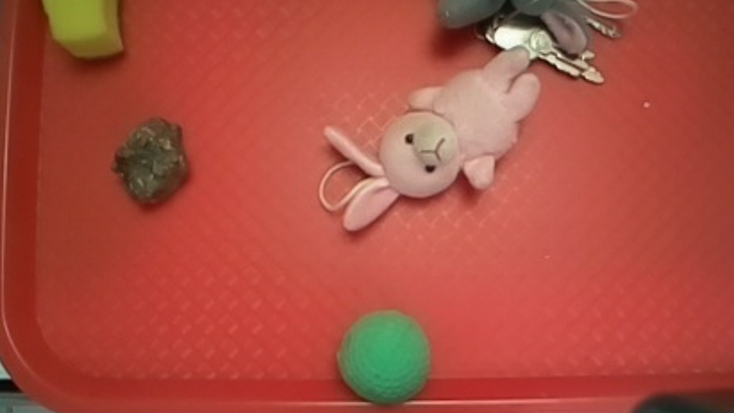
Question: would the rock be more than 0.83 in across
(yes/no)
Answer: yes

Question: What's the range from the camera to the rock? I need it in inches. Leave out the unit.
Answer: 11.0

